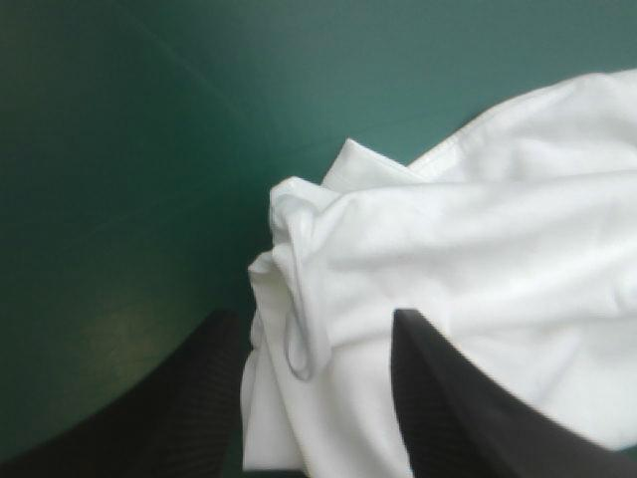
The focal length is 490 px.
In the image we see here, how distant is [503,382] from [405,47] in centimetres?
14.1

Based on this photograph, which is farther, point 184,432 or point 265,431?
point 265,431

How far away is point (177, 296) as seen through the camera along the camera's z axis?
0.210 meters

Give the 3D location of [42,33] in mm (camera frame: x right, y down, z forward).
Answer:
(-108, -72, 198)

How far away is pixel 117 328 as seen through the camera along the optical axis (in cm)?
20.9

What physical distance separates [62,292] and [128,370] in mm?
43

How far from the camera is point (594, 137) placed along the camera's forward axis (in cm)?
20.1

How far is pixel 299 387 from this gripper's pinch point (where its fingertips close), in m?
0.075

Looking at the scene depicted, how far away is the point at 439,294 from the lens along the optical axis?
187 mm

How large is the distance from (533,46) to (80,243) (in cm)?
20.2

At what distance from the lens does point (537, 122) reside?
19.9 centimetres

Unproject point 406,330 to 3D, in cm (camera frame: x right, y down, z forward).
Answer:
(1.9, 2.4, 10.4)

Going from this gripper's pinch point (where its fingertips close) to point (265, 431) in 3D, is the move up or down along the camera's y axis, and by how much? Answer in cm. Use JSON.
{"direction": "down", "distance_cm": 5.4}

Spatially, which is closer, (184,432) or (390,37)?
(184,432)

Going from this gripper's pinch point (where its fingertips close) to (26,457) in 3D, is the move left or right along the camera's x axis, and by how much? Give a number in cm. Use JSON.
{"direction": "left", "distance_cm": 3.8}

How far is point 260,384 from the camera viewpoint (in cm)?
19.5

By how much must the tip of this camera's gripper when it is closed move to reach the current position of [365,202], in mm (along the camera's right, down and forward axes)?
(17, -36, 58)

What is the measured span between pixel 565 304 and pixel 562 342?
0.059 feet

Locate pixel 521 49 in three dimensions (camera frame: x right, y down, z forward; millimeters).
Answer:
(83, -67, 200)

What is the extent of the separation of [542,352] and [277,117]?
5.66 inches

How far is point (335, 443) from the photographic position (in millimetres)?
187

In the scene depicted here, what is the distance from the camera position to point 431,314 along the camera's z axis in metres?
0.188

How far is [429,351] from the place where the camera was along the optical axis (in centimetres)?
9.4

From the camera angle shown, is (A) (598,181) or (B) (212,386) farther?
(A) (598,181)

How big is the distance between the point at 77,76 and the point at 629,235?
230 millimetres
